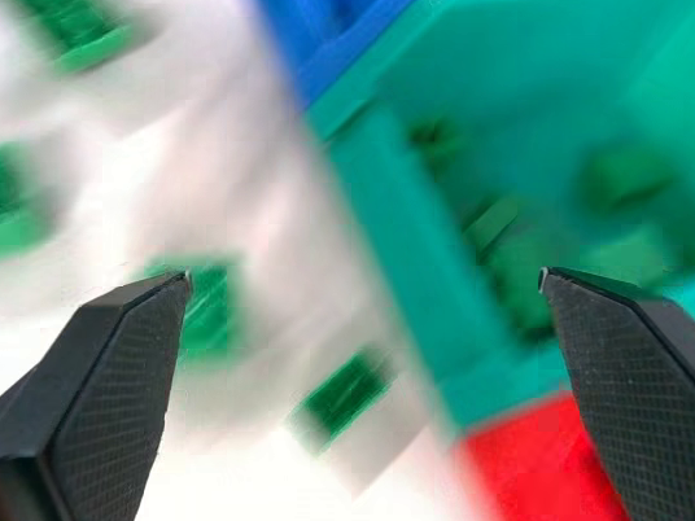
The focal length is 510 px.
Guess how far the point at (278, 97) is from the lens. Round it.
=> 0.25 m.
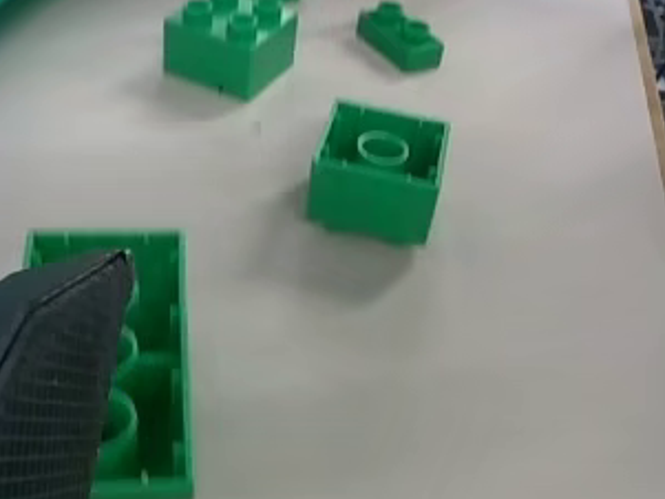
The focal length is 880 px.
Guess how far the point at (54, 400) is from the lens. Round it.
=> 0.08 m.
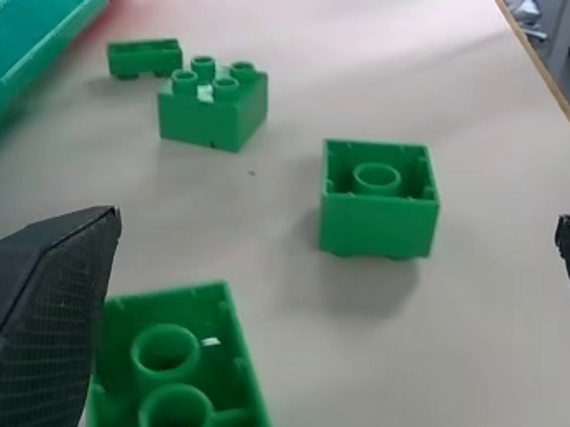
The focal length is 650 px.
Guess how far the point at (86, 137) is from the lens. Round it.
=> 0.24 m.
